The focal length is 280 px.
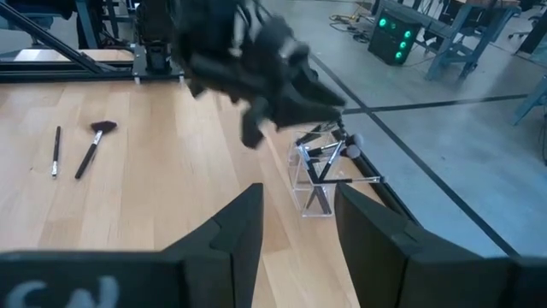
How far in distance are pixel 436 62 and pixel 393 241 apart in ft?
11.824

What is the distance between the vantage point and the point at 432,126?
7.639ft

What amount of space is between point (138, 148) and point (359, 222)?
0.503 m

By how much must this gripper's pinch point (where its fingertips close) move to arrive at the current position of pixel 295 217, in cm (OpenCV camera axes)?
(2.5, 8.5, 32.1)

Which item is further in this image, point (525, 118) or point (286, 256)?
point (525, 118)

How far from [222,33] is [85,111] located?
15.87 inches

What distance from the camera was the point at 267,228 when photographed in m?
0.409

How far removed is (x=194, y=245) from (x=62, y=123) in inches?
24.14

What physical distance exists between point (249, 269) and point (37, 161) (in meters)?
0.534

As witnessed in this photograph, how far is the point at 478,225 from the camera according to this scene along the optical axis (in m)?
1.567

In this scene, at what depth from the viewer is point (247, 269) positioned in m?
0.075

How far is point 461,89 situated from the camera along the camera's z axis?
2.983 meters

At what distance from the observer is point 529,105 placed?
2.528 m

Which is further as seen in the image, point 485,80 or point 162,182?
point 485,80

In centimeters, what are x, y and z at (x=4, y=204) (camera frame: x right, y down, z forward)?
(-37.8, 7.5, 38.5)

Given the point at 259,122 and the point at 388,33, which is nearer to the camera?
the point at 259,122

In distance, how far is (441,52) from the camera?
2.938 metres

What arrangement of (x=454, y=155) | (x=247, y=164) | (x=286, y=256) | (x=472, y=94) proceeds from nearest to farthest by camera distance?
(x=286, y=256) → (x=247, y=164) → (x=454, y=155) → (x=472, y=94)

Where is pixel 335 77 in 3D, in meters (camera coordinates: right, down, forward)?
(0.642, -0.752, 2.807)

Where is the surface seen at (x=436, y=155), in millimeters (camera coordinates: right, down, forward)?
(1213, 31, 2026)

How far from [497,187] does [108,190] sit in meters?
2.285

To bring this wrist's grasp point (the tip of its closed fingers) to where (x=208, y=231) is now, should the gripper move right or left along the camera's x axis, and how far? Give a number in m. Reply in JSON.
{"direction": "left", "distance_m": 0.026}

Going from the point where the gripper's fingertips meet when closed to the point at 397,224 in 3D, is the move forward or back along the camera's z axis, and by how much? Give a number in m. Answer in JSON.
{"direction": "back", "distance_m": 0.039}

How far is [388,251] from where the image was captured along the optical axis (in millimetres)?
64

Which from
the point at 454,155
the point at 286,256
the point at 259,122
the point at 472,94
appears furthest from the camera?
the point at 472,94

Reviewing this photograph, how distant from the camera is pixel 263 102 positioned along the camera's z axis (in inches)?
11.92

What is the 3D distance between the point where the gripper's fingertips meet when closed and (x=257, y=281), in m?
0.281
